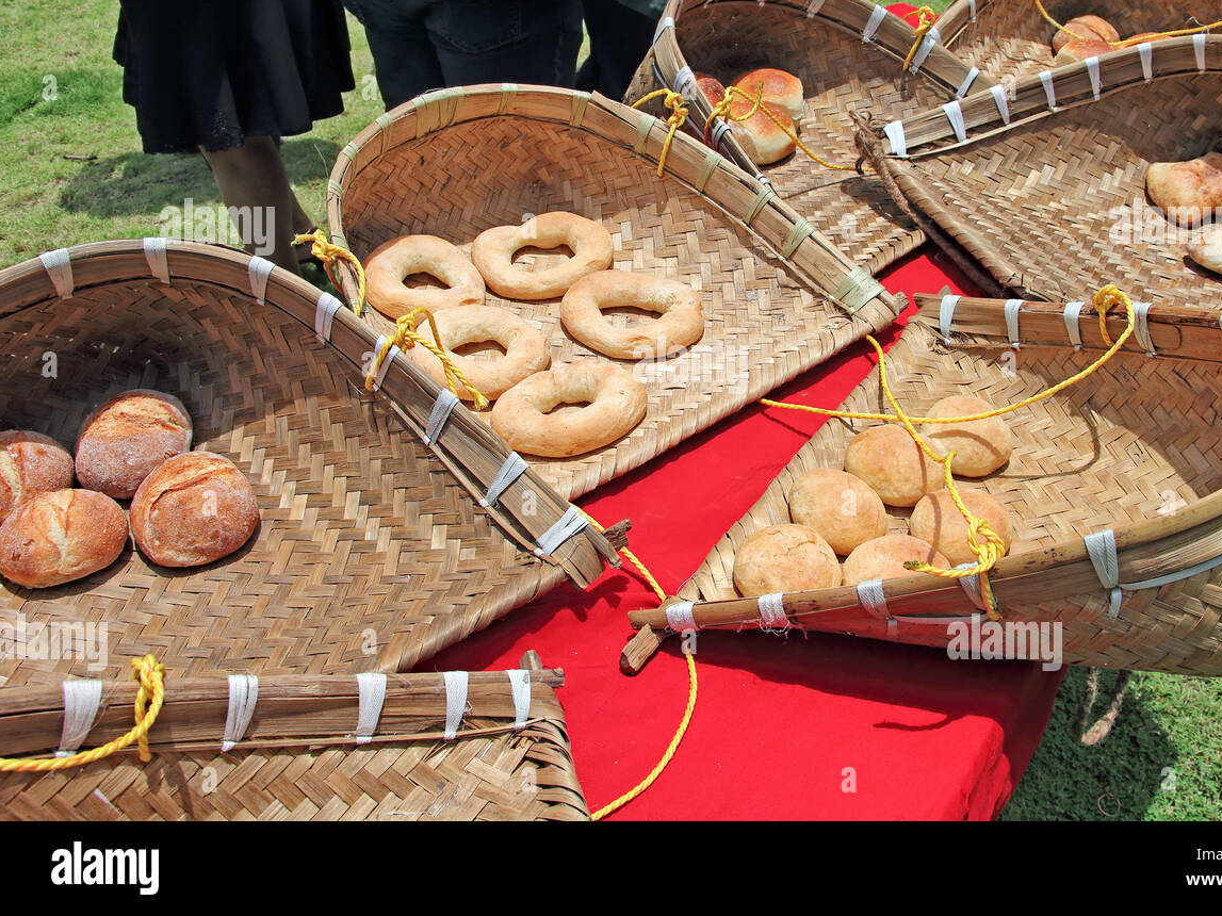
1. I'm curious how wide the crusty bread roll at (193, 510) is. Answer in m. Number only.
0.092
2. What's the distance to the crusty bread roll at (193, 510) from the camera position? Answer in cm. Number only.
99.4
